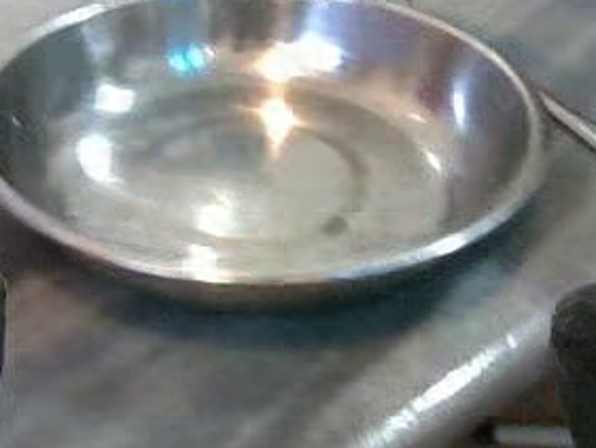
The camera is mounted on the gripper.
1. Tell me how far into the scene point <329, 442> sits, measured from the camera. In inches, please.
That's 7.2 in.
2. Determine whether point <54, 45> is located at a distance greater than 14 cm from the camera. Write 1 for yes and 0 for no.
1
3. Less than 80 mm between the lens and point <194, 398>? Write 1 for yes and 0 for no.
0
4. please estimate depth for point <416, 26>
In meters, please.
I'd say 0.280 m.
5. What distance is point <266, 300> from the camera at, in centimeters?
Depth: 19.1 cm.
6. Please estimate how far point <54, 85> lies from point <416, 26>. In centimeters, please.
Estimated: 11.6 cm.
